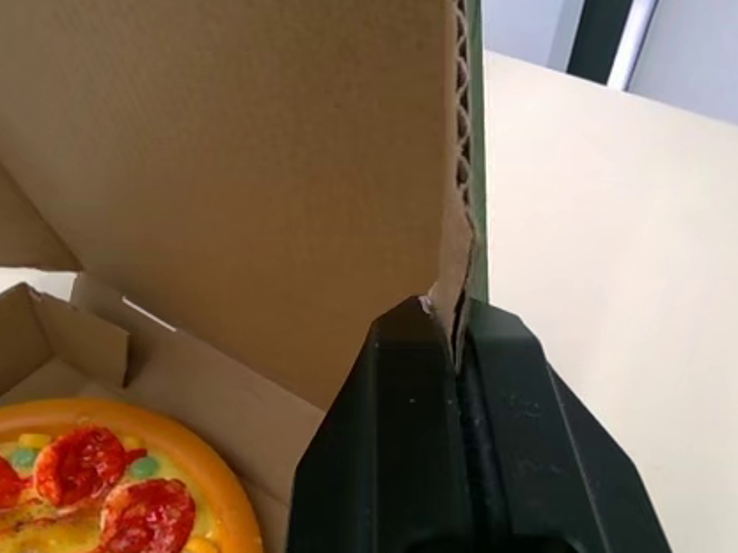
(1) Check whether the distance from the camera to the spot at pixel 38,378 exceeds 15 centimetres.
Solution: Yes
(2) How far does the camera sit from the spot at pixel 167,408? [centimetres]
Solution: 29.5 centimetres
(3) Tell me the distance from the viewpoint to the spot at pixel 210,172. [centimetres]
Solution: 16.2 centimetres
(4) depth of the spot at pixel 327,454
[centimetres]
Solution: 6.8 centimetres
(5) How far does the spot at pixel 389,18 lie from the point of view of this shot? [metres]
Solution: 0.098 metres
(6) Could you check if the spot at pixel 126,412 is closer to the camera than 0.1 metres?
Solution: No
